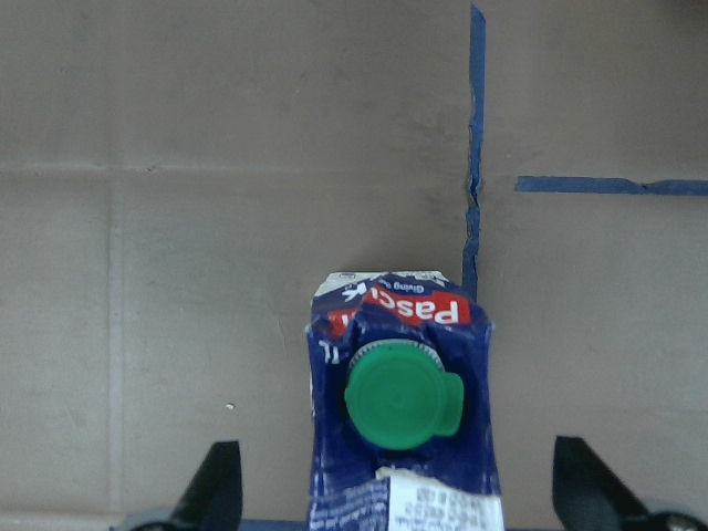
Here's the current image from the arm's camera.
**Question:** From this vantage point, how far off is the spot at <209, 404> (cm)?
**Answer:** 34.7

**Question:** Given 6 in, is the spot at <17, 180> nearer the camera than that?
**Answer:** no

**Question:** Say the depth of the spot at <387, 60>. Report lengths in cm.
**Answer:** 33.2

